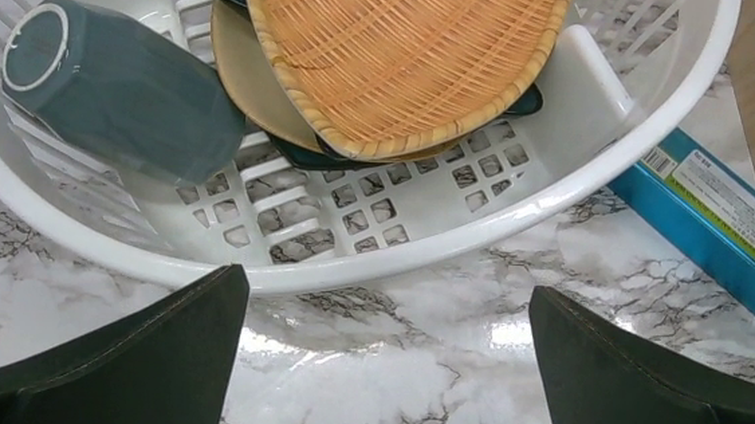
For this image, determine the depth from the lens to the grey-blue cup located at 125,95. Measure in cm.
Looks like 26.7 centimetres.
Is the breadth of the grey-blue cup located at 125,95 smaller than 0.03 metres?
No.
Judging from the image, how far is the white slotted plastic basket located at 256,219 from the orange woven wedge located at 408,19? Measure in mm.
About 172 millimetres, straight-line.
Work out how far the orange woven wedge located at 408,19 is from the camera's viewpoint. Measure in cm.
About 35.3 centimetres.
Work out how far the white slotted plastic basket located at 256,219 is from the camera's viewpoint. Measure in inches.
14.5 inches or so.
